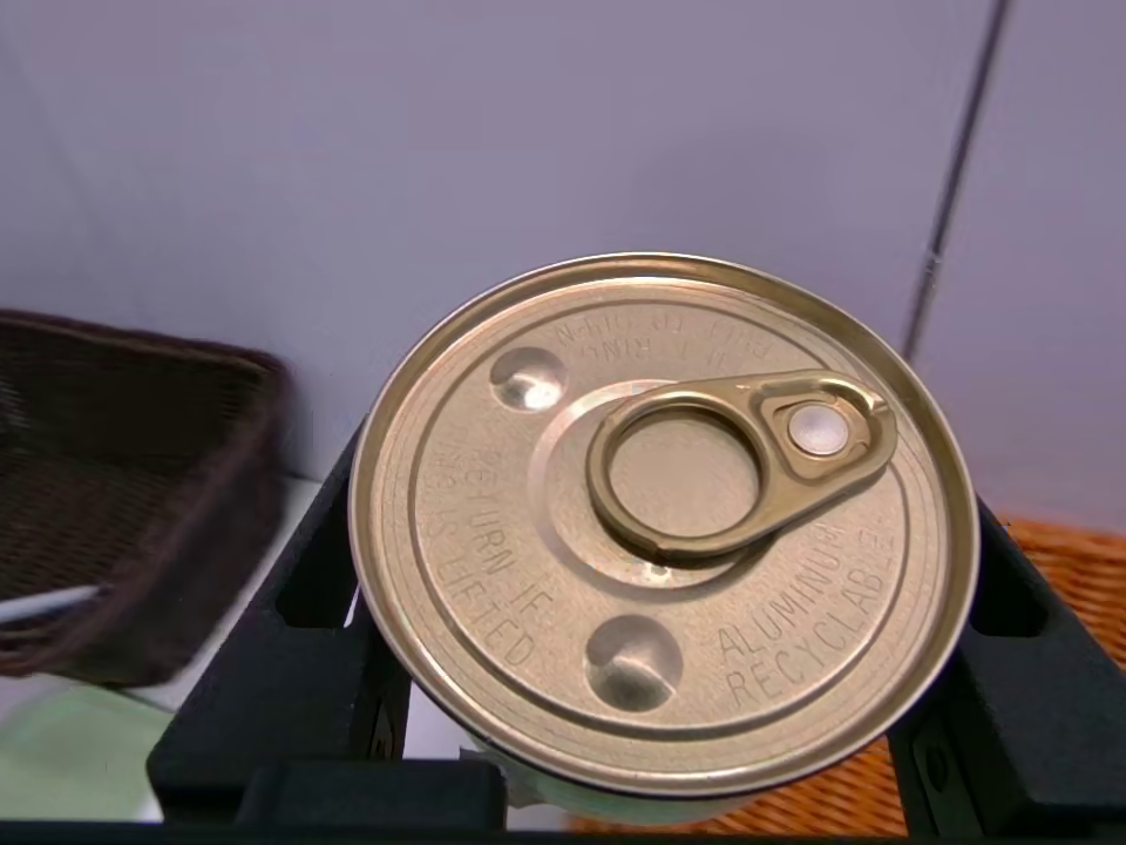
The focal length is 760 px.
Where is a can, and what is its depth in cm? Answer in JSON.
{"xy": [664, 520], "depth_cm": 7.9}
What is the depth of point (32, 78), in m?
0.358
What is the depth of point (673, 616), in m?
0.075
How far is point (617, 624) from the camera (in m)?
0.074
